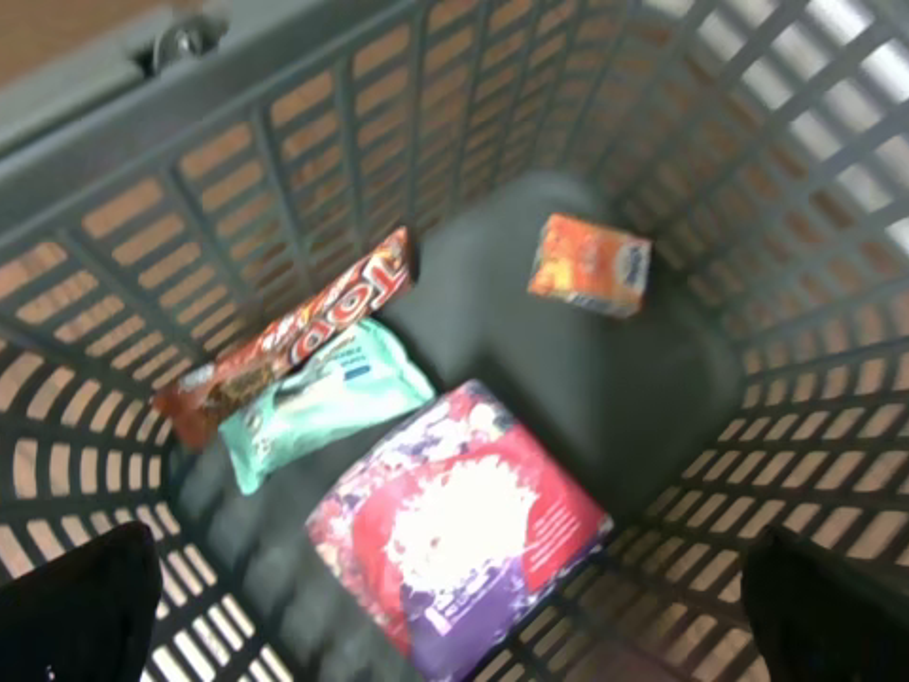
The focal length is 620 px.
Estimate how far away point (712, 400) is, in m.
0.419
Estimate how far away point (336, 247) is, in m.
0.326
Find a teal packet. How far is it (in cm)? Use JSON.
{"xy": [358, 385], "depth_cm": 36.1}
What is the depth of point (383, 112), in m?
0.256
